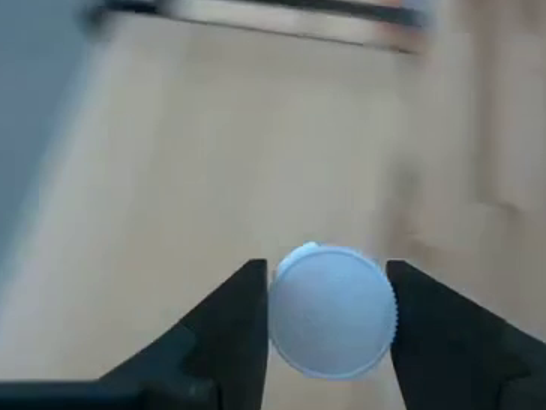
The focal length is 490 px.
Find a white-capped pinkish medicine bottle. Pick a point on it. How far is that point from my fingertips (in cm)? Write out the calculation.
Where the fingertips would meet: at (328, 281), depth ~ 11.0 cm
White-capped pinkish medicine bottle: at (333, 308), depth ~ 9.5 cm
Forward = object depth - fingertip depth = 9.5 - 11.0 = -1.5 cm
Right of the fingertips ~ 0.0 cm
Down from the fingertips ~ 0.3 cm
Distance = sqrt(forward**2 + right**2 + down**2) = sqrt((-1.5)**2 + 0.0**2 + 0.3**2) = 1.5 cm
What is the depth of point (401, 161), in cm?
42.8
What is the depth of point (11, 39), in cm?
154.3
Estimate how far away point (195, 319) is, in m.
0.075
